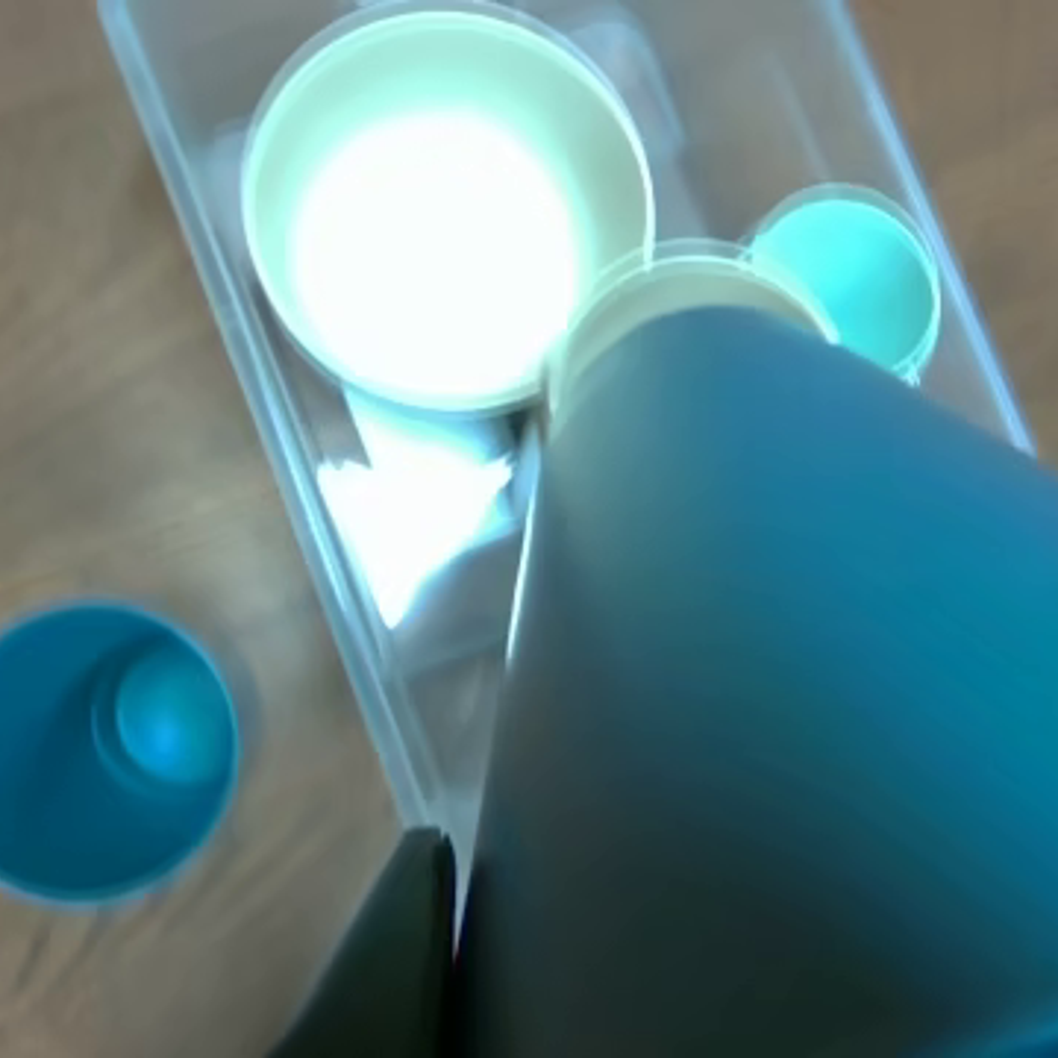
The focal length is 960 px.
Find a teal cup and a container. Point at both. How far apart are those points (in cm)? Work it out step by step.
Teal cup: pixel (841, 239), depth ≈ 37.8 cm
Container: pixel (745, 77), depth ≈ 45.9 cm
Offset in the image plane ≈ 10.5 cm
Depth offset = 45.9 − 37.8 = 8.1 cm
Straight-line distance = √(offset in the image plane² + depth offset²) = √(10.5² + 8.1²) = 13.3 cm
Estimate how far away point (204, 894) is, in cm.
44.5
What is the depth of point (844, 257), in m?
0.39
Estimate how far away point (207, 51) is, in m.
0.49
